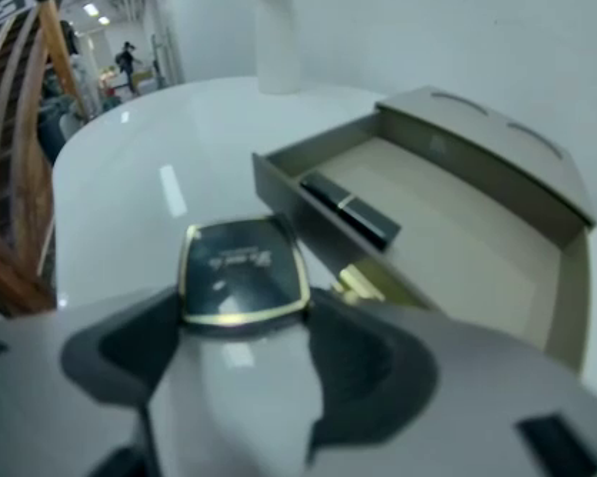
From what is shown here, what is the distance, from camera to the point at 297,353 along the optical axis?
0.110m

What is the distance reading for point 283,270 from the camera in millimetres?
108

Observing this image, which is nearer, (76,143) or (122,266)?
(122,266)

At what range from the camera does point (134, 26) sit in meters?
2.431

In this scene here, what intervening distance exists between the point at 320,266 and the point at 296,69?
1.277 feet

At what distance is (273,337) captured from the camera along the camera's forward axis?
11.2 centimetres

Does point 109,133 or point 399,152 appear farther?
point 109,133

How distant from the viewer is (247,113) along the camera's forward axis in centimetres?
29.6

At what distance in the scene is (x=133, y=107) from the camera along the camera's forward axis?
333 mm

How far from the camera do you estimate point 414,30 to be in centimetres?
27.7

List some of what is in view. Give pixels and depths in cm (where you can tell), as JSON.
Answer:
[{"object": "black tube", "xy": [349, 207], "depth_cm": 14.3}, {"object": "open tan box", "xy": [450, 244]}]

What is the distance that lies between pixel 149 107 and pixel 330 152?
1.378ft

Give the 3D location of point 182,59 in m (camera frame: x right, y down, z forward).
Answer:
(-1.140, -1.858, 1.501)

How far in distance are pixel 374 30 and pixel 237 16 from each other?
2.554ft

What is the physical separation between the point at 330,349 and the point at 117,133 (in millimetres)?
415

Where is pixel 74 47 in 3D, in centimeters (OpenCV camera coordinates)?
(-309.0, -261.8, 116.2)

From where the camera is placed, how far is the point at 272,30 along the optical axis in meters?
0.264

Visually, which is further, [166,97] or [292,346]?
[166,97]
